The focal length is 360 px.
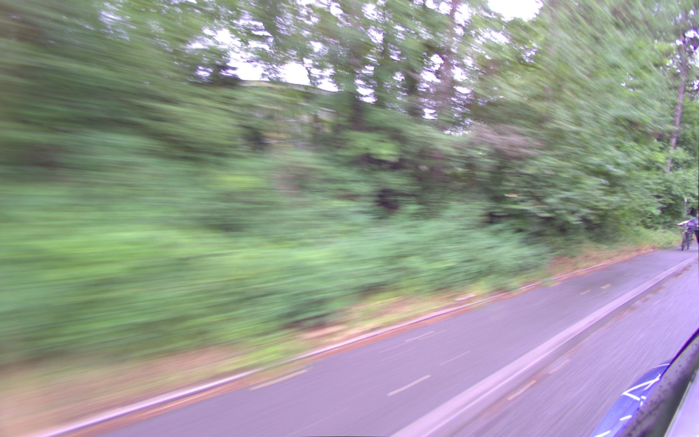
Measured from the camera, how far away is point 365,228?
7111mm

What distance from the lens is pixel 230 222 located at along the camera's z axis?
4487mm

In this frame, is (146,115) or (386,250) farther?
(386,250)

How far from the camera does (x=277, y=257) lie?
418cm

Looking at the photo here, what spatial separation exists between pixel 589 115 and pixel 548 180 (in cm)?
165

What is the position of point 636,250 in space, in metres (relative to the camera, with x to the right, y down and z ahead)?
(9.97, 1.19, 12.36)

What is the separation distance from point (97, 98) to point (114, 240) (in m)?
2.36

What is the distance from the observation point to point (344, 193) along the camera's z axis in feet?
26.0

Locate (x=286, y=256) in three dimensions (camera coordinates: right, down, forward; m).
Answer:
(-0.64, 0.45, 3.95)

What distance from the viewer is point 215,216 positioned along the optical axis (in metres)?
4.68

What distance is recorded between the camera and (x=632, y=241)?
1370cm

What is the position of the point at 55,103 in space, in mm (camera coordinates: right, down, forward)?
(-3392, -1242, 4233)

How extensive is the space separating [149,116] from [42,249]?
2.12 metres

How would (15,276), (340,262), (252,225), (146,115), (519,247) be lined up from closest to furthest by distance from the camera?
(15,276) < (146,115) < (252,225) < (340,262) < (519,247)

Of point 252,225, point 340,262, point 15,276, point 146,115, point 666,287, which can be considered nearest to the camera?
point 15,276

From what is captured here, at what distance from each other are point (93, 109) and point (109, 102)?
39cm

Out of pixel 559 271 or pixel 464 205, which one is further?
pixel 559 271

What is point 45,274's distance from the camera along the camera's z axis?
279 centimetres

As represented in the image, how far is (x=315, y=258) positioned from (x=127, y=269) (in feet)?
6.52

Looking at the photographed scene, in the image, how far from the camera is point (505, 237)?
24.1ft

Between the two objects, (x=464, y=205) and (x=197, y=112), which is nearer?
(x=197, y=112)

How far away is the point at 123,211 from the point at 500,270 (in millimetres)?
5571

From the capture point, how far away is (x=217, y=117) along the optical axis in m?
4.76
